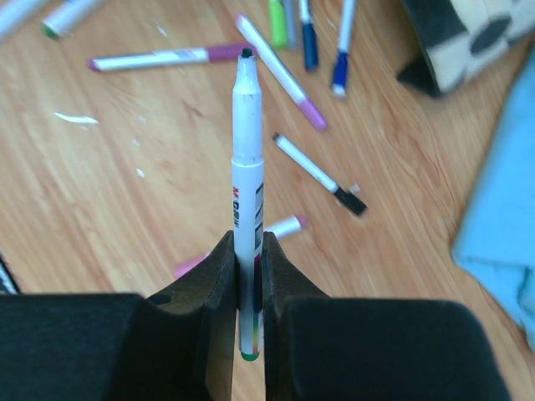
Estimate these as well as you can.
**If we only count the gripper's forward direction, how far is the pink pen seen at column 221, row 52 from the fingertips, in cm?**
Looks like 19.4 cm.

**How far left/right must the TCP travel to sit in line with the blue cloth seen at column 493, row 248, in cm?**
My estimate is 20.9 cm right.

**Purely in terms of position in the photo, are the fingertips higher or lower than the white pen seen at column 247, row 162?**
The fingertips are lower in the photo.

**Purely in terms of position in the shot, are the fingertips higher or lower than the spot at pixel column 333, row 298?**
The fingertips are higher in the shot.

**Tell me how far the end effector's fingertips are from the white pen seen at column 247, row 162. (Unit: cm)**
Distance is 6.2 cm.

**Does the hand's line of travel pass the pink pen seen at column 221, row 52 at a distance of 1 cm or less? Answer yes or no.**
no

